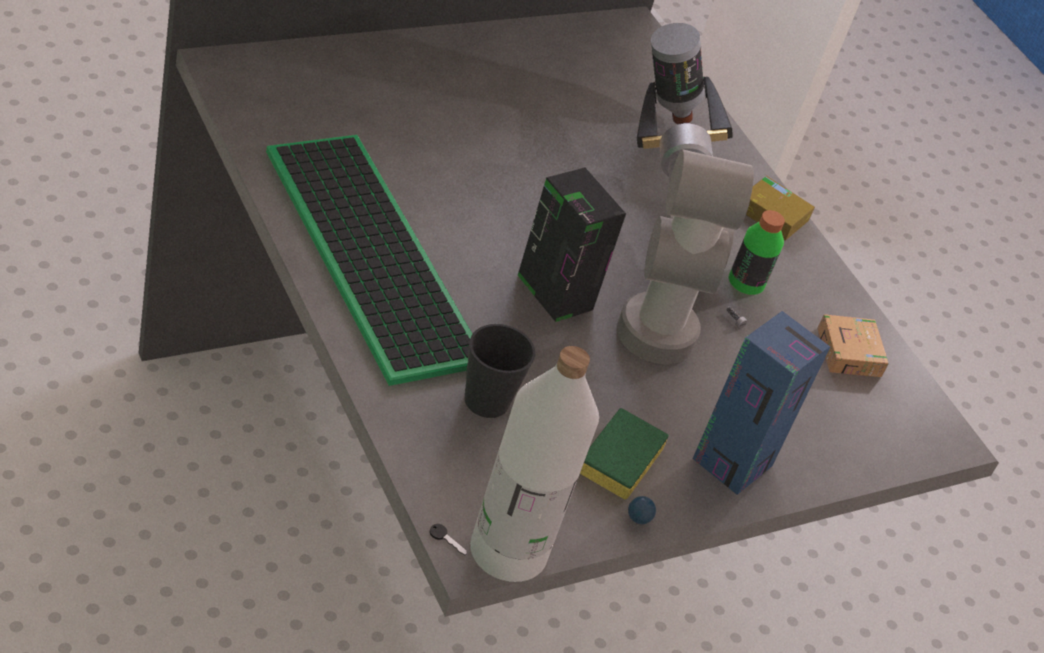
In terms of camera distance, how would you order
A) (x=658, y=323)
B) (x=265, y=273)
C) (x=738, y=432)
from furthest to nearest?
1. (x=265, y=273)
2. (x=658, y=323)
3. (x=738, y=432)

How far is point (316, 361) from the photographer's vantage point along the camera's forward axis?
2.931m

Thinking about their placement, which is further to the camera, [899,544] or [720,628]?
[899,544]

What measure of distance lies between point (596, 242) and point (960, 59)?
2224 mm

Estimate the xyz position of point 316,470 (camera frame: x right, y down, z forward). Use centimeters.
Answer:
(-32.9, 23.0, 276.2)

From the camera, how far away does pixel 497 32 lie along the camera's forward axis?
261.2cm

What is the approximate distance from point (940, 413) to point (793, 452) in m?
0.236

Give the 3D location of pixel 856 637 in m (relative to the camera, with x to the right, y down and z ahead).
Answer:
(0.535, 0.496, 2.761)

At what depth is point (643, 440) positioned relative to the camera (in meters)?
2.039

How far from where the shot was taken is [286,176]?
7.392 ft

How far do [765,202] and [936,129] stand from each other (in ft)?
5.105

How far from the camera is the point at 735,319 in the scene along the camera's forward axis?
7.402 feet

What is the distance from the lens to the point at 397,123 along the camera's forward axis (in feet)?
7.886

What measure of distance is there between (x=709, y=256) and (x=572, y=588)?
0.815 meters

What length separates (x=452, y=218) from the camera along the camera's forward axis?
2.287 meters

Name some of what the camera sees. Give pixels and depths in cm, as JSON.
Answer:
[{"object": "keyboard", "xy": [373, 259], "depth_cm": 217.4}, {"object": "ball", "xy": [642, 510], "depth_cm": 195.9}]

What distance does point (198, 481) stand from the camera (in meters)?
2.696

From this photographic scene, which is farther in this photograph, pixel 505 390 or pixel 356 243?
pixel 356 243
